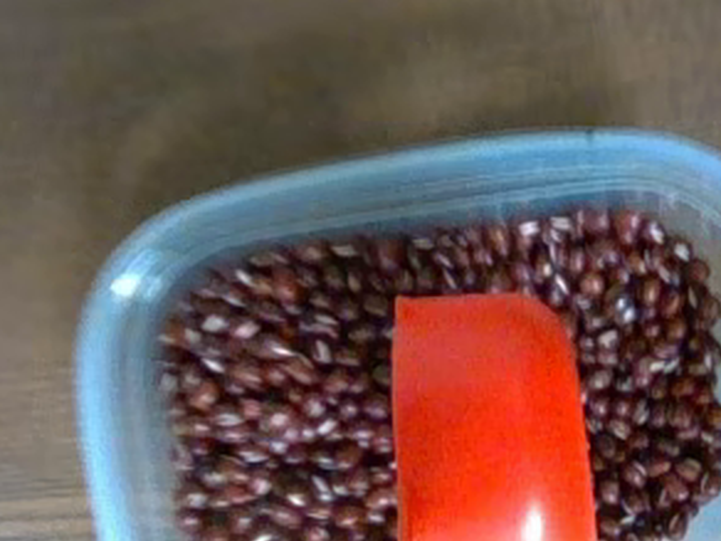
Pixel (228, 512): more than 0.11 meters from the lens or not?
yes
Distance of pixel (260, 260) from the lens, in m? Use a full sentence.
Pixel (260, 260) lies at roughly 0.195 meters from the camera.
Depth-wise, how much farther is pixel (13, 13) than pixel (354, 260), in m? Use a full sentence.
Depth-wise, pixel (13, 13) exceeds pixel (354, 260) by 0.080 meters.
